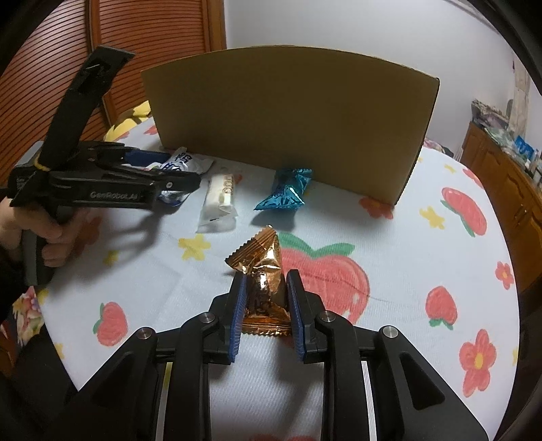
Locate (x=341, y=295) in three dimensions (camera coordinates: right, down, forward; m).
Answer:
(0.048, 0.044, 0.120)

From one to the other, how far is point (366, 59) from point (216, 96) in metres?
0.135

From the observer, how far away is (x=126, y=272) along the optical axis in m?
0.134

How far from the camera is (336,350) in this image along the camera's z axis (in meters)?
0.059

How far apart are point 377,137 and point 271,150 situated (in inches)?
3.90

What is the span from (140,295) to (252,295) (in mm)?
83

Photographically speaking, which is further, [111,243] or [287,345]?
[111,243]

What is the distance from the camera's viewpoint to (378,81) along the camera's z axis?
3.91 inches

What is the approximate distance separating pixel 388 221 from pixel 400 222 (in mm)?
13

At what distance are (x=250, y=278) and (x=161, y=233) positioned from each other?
9.2 cm

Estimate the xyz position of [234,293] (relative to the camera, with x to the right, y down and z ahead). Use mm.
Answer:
(-15, 33, 97)

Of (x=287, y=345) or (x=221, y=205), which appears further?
(x=221, y=205)

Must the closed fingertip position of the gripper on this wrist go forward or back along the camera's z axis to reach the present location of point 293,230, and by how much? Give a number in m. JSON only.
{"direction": "forward", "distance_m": 0.027}

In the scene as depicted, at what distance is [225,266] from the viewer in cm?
13.8

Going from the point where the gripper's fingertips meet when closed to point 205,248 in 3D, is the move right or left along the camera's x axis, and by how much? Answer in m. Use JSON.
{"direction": "left", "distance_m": 0.045}

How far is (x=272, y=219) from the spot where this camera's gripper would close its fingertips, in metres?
0.054

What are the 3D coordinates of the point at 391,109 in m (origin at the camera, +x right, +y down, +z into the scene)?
(0.088, -0.080, 0.110)

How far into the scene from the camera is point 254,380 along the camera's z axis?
0.292 ft

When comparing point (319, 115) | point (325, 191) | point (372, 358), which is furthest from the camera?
point (325, 191)

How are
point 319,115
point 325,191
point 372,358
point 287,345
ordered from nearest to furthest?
point 372,358
point 287,345
point 319,115
point 325,191

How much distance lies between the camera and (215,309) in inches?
3.44

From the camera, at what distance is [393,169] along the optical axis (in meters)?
0.143

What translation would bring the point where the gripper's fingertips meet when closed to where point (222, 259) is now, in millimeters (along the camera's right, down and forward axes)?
(-31, -12, 13)

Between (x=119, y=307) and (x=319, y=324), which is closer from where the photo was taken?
(x=319, y=324)

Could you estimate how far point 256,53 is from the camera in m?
0.120

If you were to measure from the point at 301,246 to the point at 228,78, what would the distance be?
15.3 cm

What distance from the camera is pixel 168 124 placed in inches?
8.86
